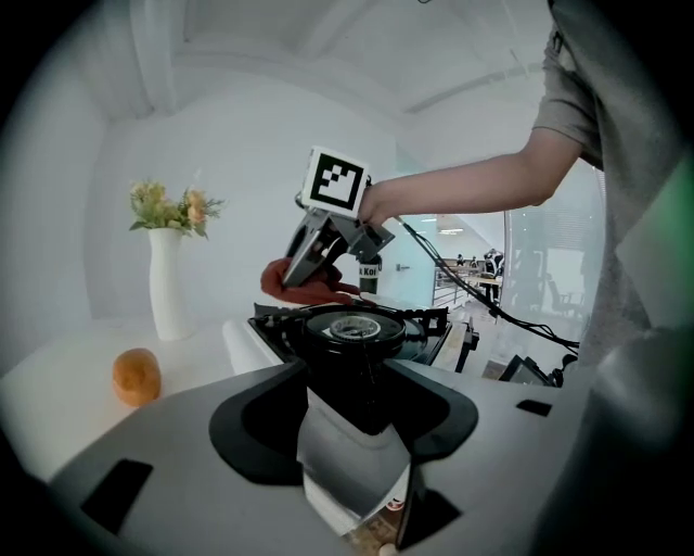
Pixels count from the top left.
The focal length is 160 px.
Compared with the cloth near 315,288, the spot at pixel 354,151 is farther from the lens by 92.9 cm.
Out of the spot at pixel 388,253 and the spot at pixel 454,210, closest to the camera is the spot at pixel 454,210.
Of the spot at pixel 247,266 and the spot at pixel 313,285, the one sitting further away is the spot at pixel 247,266.
Comparing the spot at pixel 373,169 and the spot at pixel 365,336, the smaller distance from the camera belongs to the spot at pixel 365,336.
distance from the cloth near 315,288 to the spot at pixel 365,336 is roughly 10.3 cm
